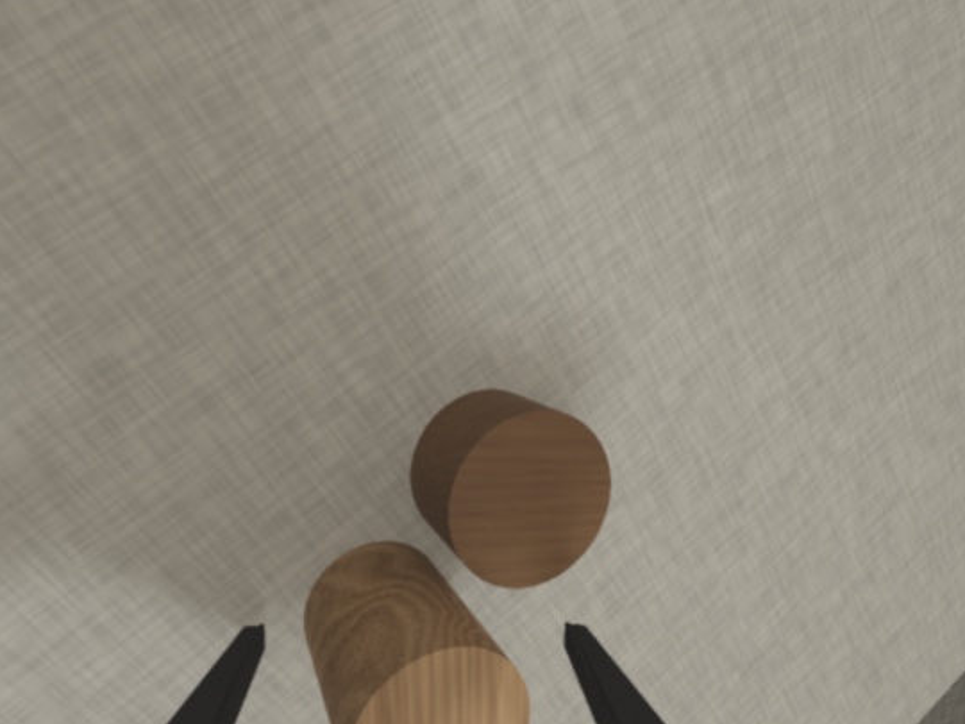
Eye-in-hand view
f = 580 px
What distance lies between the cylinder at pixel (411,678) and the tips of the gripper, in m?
0.031 m

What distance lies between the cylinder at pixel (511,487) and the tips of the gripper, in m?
0.042 m

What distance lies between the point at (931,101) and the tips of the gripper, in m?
0.233 m

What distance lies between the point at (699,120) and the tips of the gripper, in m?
0.154 m

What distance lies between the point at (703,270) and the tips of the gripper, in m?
0.128 m

